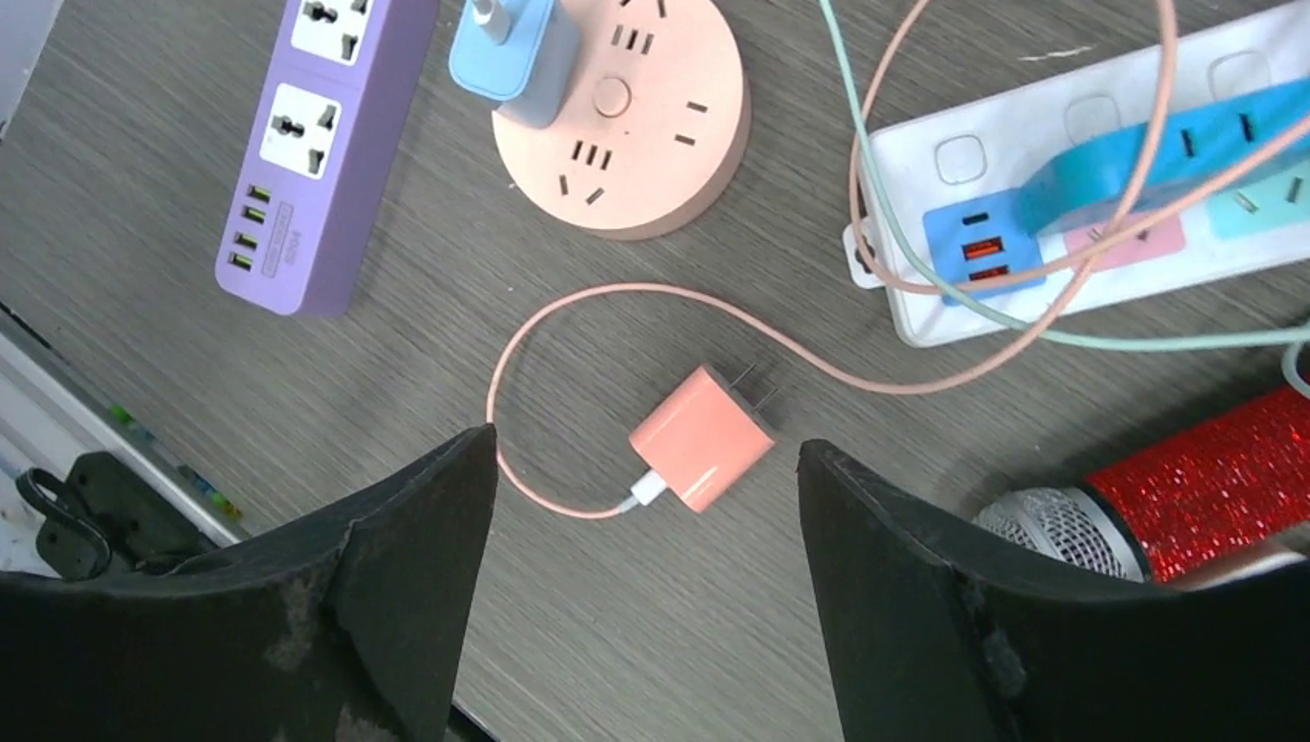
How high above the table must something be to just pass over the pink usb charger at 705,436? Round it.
1 in.
